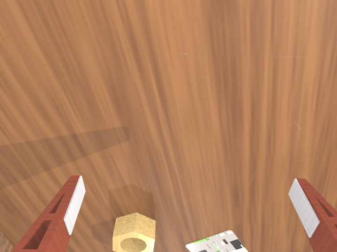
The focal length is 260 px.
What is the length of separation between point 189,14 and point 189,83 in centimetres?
4.3

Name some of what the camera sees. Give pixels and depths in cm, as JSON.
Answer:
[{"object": "nut", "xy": [134, 230], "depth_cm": 23.2}]

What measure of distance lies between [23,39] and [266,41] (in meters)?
0.14

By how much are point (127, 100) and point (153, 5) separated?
64 mm

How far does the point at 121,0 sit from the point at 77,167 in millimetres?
134

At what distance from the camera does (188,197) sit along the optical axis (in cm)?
23.6

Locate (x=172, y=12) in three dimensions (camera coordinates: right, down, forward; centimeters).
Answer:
(0.2, -6.4, 14.6)

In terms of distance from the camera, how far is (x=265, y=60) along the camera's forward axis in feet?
0.54

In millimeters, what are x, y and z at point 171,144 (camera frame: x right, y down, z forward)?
(2, 15, 201)

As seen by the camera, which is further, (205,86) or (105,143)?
(105,143)

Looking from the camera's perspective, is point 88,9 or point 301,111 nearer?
point 88,9

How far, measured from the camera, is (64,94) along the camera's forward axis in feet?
0.57

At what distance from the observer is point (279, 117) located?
0.19m

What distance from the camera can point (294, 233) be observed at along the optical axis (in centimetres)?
26.9

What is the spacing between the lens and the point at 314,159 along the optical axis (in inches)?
8.30

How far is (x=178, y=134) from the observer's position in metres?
0.20

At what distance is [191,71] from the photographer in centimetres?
16.7

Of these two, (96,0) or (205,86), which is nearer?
(96,0)
